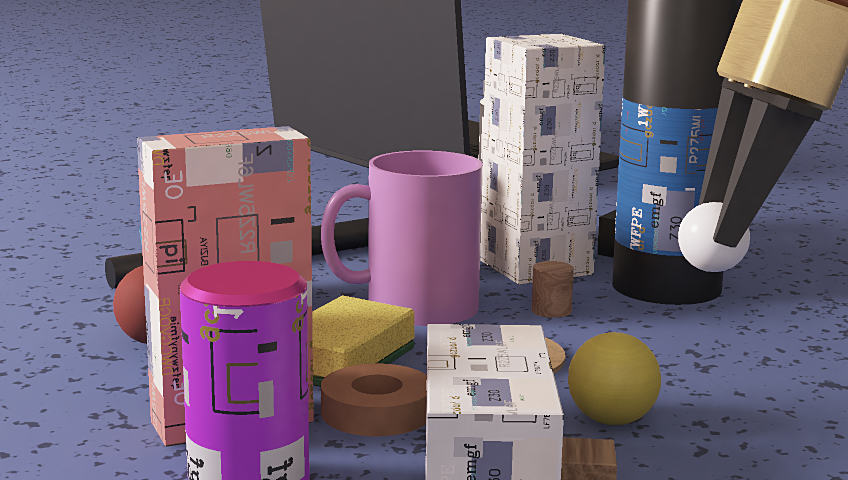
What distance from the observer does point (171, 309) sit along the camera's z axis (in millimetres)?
751

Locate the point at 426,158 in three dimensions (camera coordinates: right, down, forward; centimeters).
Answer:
(0.2, -6.3, 102.4)

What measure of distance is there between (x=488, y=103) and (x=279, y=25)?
0.50m

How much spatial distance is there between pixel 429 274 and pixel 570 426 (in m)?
0.20

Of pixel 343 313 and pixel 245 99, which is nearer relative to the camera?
pixel 343 313

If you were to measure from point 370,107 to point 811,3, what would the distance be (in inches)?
30.83

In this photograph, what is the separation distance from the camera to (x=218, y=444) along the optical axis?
68.3 centimetres

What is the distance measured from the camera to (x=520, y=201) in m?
1.05

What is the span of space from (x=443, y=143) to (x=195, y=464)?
27.26 inches

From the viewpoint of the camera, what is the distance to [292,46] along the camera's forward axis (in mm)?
1504

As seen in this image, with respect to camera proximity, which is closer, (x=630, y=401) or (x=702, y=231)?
(x=702, y=231)

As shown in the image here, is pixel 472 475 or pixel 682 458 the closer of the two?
pixel 472 475

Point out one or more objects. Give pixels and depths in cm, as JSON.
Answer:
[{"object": "can", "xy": [245, 372], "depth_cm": 67.0}, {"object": "ball", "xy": [704, 243], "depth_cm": 73.2}]

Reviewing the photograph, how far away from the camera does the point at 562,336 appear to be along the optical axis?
0.96 metres

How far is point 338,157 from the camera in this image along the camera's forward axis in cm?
149.5

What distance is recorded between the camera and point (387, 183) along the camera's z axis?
0.96 meters

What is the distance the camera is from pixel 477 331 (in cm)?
74.2

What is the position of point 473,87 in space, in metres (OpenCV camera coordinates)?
(0.074, -0.228, 1.966)
